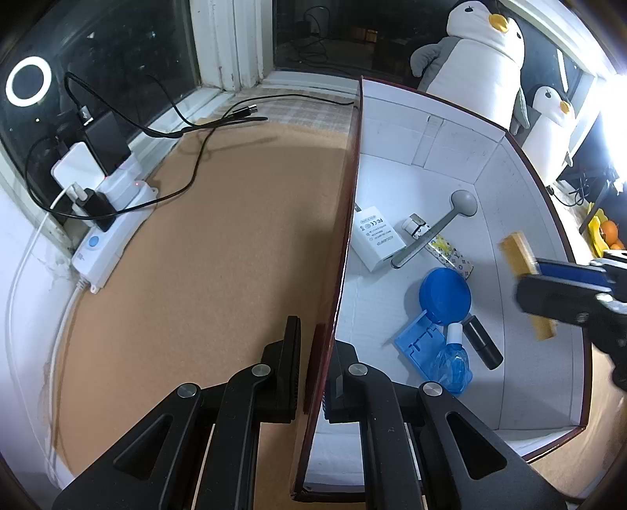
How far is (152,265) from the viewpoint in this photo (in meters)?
0.193

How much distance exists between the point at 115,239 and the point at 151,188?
3.49 inches

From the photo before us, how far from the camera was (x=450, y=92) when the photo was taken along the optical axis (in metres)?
0.235

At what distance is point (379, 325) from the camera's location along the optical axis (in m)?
0.176

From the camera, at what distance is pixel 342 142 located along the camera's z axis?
0.289m

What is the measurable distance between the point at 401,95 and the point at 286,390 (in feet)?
0.895

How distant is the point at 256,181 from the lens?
9.68 inches

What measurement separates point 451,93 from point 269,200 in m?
0.299

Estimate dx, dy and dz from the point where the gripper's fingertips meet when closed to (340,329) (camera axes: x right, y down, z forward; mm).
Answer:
(24, 16, 43)

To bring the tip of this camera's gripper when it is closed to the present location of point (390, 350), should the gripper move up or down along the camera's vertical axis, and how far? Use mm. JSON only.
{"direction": "down", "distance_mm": 33}

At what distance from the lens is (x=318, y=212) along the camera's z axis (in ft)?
0.749

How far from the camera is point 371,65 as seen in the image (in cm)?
49.9

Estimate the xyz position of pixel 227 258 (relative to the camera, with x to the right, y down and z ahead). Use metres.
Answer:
(-0.070, -0.002, 0.200)

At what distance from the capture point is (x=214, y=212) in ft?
0.735

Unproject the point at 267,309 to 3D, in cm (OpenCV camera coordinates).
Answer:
(-3.2, 3.7, 18.1)

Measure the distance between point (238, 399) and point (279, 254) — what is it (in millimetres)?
149

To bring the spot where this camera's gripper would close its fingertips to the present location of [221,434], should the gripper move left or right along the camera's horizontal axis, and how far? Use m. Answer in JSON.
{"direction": "left", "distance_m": 0.023}

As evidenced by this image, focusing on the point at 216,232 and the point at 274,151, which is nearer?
the point at 216,232

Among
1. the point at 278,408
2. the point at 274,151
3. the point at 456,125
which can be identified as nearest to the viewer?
the point at 278,408

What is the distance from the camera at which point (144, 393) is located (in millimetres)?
138

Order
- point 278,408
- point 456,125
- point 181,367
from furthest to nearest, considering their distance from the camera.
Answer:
point 456,125
point 181,367
point 278,408

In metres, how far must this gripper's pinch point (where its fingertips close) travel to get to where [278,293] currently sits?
0.062

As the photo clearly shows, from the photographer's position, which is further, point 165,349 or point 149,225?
point 149,225

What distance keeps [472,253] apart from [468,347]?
0.101 metres

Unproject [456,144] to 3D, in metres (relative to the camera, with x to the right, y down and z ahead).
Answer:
(0.179, -0.141, 0.228)

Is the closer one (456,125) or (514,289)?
(514,289)

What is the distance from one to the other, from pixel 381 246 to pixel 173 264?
182 mm
